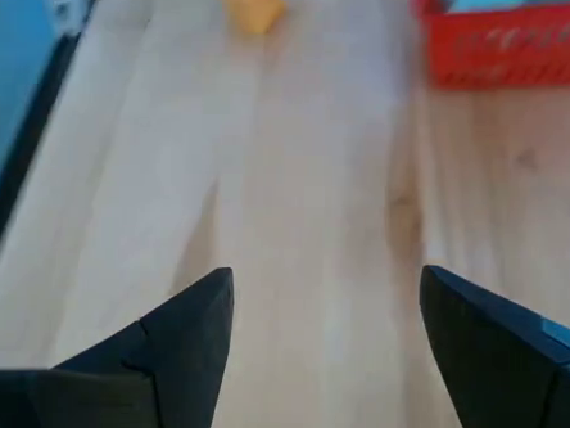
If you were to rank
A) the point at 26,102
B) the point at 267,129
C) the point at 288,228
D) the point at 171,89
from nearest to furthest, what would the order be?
the point at 288,228, the point at 267,129, the point at 171,89, the point at 26,102

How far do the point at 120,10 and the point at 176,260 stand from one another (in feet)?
0.695

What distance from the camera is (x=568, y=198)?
0.182 m

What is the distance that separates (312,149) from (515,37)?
104mm

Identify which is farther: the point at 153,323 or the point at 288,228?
the point at 288,228

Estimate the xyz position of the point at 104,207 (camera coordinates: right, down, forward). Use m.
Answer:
(-0.101, -0.004, 0.233)

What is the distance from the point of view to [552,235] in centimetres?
17.7

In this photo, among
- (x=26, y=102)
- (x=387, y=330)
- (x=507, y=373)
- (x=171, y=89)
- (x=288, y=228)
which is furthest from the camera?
(x=26, y=102)

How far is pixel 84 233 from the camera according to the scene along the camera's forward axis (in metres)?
0.229

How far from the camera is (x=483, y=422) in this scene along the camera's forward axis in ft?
0.251

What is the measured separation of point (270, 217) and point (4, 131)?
0.661ft

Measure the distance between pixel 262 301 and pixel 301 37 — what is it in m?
0.165

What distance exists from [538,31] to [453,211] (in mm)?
82

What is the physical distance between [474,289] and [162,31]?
0.906ft

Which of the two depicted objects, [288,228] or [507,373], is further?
[288,228]

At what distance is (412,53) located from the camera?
23.5 cm

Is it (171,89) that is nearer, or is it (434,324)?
(434,324)

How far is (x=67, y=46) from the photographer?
304 millimetres

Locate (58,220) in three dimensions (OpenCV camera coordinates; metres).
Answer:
(-0.128, 0.004, 0.236)

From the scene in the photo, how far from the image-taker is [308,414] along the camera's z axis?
16.7 centimetres

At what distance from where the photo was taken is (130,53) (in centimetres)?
28.5

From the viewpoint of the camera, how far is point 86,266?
219 mm

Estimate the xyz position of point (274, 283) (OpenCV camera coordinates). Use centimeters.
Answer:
(-0.5, 3.2, 19.4)
